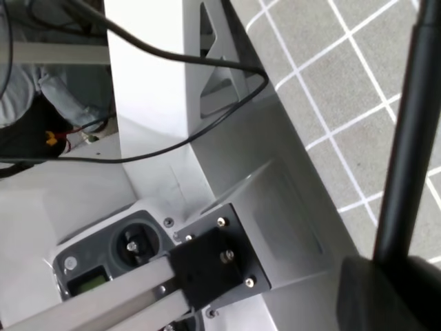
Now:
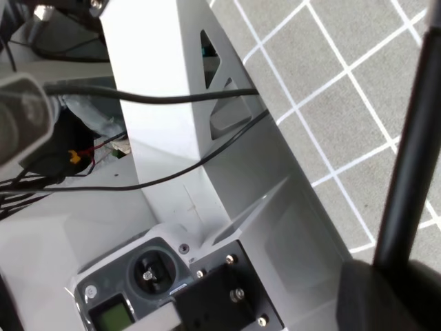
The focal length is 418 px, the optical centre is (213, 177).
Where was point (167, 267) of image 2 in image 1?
[150, 241]
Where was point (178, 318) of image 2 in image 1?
[171, 271]
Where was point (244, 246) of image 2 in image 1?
[236, 209]
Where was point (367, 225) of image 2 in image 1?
[358, 183]
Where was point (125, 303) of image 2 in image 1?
[105, 275]
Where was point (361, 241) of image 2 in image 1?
[351, 199]
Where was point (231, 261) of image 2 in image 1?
[222, 223]
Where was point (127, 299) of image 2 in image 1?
[109, 271]
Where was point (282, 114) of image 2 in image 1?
[283, 78]
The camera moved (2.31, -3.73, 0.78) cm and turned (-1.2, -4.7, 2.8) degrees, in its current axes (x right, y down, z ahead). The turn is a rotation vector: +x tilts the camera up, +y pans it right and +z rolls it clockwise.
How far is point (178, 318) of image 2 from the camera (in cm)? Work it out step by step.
Same point in image 1: (171, 271)
Lens distortion: small
With the camera's turn undone = (171, 271) rotated by (1.2, 4.7, -2.8) degrees = (210, 263)
Parallax in y = 263 − 318 = -55 px
Pixels from centre = 263 − 177 = 86 px
Depth = (focal length × move down − pixels from centre × move ahead) ÷ parallax = (418 × (-3.73) − 86 × 0.78) ÷ (-55) = (-1559.14 − 67.08) ÷ (-55) = -1626.22 ÷ (-55) = 29.6 cm
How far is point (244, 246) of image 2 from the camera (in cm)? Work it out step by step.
Same point in image 1: (236, 209)
Lens distortion: small
With the camera's turn undone = (236, 209) rotated by (1.2, 4.7, -2.8) degrees = (272, 198)
Parallax in y = 198 − 246 = -48 px
Pixels from centre = 198 − 177 = 21 px
Depth = (focal length × move down − pixels from centre × move ahead) ÷ parallax = (418 × (-3.73) − 21 × 0.78) ÷ (-48) = (-1559.14 − 16.38) ÷ (-48) = -1575.52 ÷ (-48) = 32.8 cm
